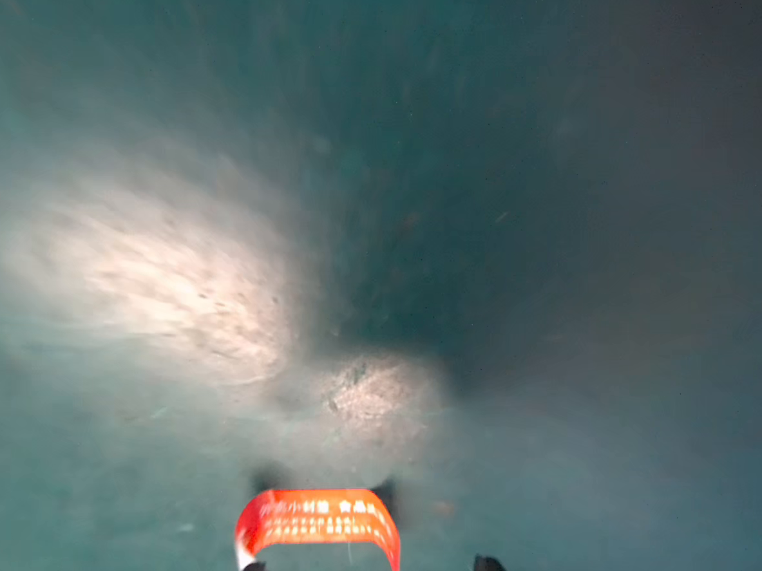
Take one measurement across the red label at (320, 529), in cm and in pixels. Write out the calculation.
Physical size ≈ 5.3 cm
Edges: (237, 522), (399, 537)
Size in the image = sqrt((399 - 237)^2 + (537 - 522)^2) = 163 px
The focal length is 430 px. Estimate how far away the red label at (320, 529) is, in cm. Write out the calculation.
Depth = focal length * physical size / size in the image = 430 * 5.3 / 163 = 14.0 cm
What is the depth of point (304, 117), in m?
0.097
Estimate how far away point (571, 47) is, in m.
0.093
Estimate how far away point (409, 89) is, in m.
0.095
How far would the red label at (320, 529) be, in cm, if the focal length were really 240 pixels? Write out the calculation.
Depth = focal length * physical size / size in the image = 240 * 5.3 / 163 = 7.8 cm
